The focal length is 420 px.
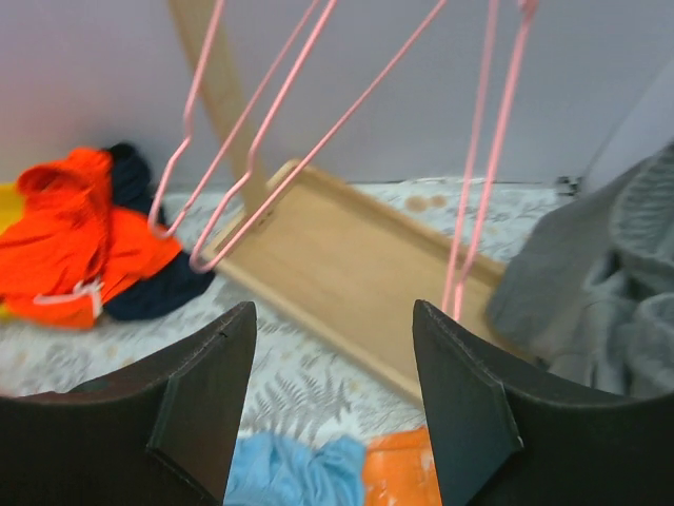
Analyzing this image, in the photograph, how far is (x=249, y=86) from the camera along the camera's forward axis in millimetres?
609

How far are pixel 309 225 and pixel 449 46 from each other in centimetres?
34.2

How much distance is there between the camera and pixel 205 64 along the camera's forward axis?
41.6cm

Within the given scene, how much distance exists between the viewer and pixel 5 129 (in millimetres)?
680

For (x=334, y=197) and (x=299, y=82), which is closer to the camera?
(x=299, y=82)

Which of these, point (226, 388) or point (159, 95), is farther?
point (159, 95)

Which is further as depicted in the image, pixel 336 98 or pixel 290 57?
pixel 336 98

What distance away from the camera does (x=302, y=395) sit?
0.581 m

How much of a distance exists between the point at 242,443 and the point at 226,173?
0.456 meters

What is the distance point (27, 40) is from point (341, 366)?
2.019 ft

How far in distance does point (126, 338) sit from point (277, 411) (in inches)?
10.33

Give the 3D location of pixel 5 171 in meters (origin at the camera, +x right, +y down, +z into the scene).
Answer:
(-0.624, -0.162, 0.769)

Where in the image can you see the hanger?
(323,141)

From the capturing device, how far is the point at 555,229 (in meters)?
0.576

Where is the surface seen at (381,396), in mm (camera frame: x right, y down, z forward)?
(62, 194, 576)

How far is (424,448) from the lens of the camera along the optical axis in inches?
20.14

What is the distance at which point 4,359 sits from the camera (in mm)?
621

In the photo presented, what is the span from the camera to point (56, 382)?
1.973 feet
